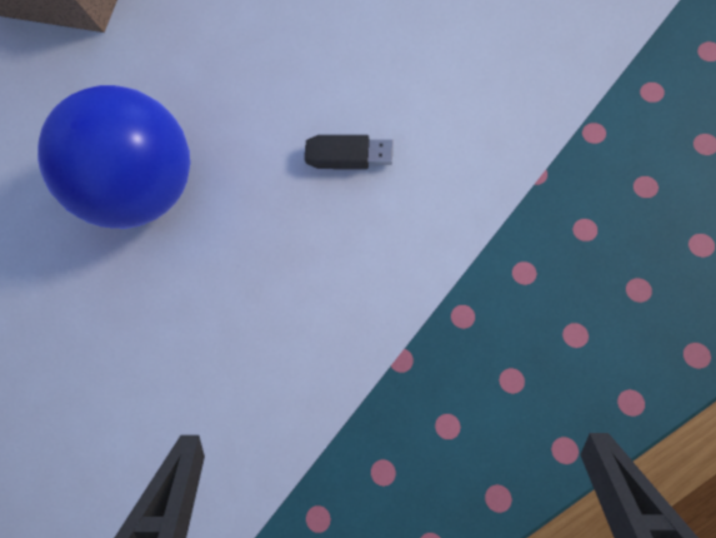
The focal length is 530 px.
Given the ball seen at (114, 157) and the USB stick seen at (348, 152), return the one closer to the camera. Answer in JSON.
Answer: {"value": "ball"}
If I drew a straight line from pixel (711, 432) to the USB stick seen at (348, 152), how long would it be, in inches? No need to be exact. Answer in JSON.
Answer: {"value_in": 33}
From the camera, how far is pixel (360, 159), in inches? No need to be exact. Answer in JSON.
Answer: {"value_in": 10}
